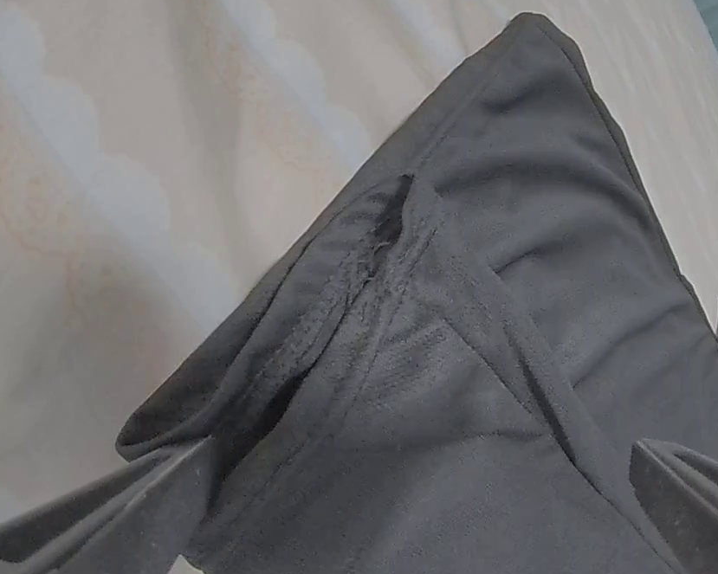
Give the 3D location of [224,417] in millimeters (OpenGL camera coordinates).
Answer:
(-33, -32, -108)

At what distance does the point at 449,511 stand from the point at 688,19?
0.985 meters

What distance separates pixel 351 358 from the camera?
0.446 ft

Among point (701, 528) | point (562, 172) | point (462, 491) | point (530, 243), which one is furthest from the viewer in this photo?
point (562, 172)

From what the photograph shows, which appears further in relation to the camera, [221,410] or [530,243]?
[530,243]

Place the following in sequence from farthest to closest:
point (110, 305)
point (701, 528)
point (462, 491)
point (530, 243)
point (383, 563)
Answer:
point (530, 243)
point (462, 491)
point (383, 563)
point (110, 305)
point (701, 528)

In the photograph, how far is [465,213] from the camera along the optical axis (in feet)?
0.575

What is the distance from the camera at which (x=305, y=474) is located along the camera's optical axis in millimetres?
128

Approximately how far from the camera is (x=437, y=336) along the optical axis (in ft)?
0.508

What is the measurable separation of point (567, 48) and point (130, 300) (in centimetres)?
25.7

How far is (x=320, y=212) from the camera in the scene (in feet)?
0.473

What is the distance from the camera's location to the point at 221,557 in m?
0.112

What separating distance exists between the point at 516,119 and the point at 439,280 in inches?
4.06

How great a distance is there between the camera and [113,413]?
105 mm

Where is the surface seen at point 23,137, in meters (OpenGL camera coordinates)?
(-0.086, 0.035, -0.097)

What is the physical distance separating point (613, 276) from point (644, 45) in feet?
1.159

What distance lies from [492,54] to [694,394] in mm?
312

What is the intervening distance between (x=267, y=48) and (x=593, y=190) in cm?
19.4

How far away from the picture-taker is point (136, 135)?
0.111 meters

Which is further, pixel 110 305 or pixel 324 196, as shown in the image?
pixel 324 196

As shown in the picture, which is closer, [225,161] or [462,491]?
[225,161]

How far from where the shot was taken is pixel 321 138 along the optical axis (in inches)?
5.85

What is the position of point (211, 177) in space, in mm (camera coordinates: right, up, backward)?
(-42, 30, -122)
